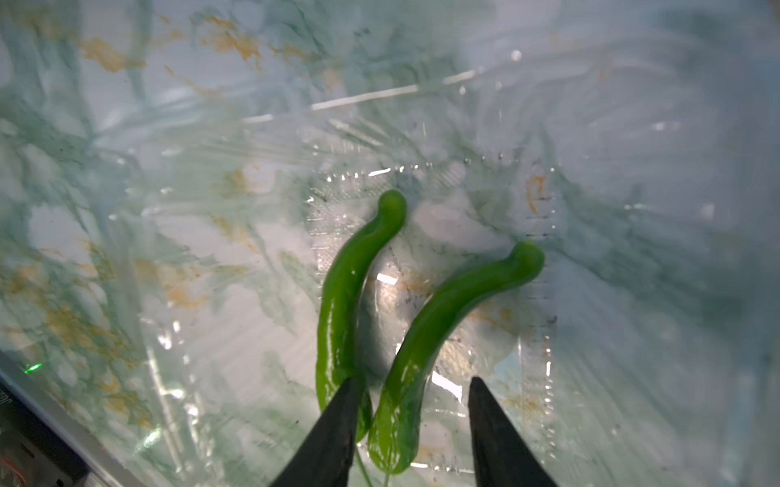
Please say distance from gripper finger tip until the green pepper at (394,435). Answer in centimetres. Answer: 2.1 cm.
